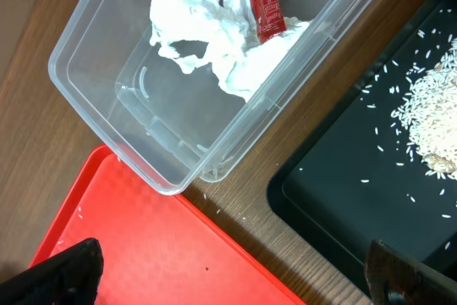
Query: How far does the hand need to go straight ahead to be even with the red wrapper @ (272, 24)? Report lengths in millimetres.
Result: ~208 mm
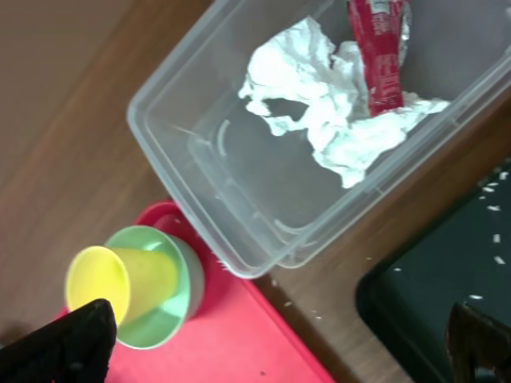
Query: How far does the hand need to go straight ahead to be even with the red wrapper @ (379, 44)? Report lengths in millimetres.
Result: ~244 mm
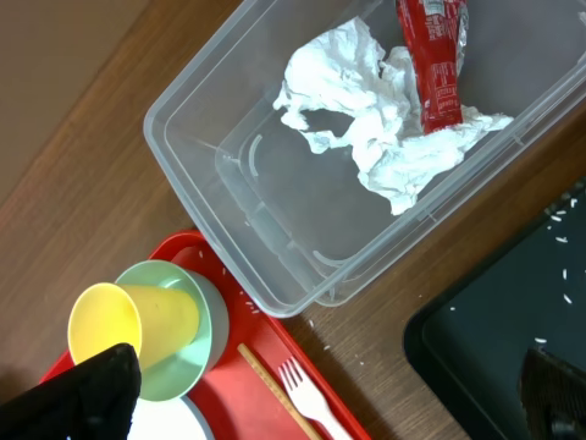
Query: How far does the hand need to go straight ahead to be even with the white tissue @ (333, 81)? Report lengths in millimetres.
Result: ~230 mm
